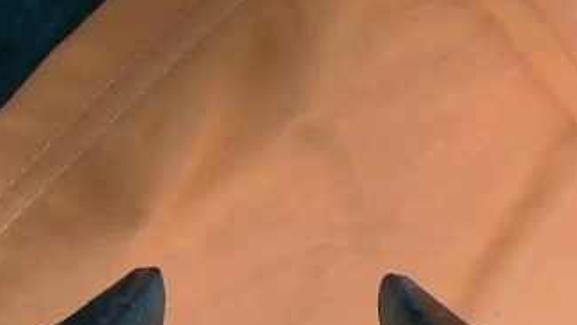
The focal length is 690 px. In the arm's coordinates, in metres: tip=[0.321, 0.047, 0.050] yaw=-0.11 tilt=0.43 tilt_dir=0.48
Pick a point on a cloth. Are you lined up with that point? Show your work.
Cloth: pixel (496, 43)
Going straight down, the gripper lands at: (219, 191)
Gap right in the image ≈ 0.076 m
Gap up in the image ≈ 0.030 m
Image right, in the arm's axes = (cos(yaw), sin(yaw)) = (cos(-0.11), sin(-0.11)) = (0.994, -0.110)
Image up, in the arm's axes = (-sin(yaw), cos(yaw)) = (0.110, 0.994)
Move = gap right * image right + gap up * image up = 0.076 * (0.994, -0.110) + 0.030 * (0.110, 0.994) = (0.079, 0.021) m
Target = tip + move = (0.321, 0.047) + (0.079, 0.021) = (0.400, 0.068) m
Length of the move = sqrt(0.079^2 + 0.021^2) = 0.082 m
Lined up (within 0.02 m)? 0.082 >= 0.02, so no
